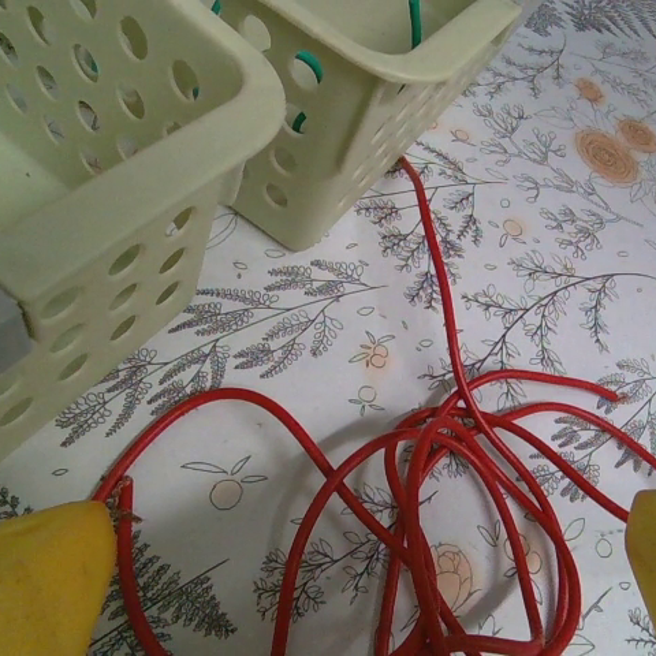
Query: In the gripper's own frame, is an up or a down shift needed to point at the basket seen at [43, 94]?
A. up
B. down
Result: A. up
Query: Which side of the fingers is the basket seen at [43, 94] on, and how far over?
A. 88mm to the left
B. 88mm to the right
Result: A. 88mm to the left
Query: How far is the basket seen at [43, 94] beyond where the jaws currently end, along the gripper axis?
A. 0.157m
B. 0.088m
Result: B. 0.088m
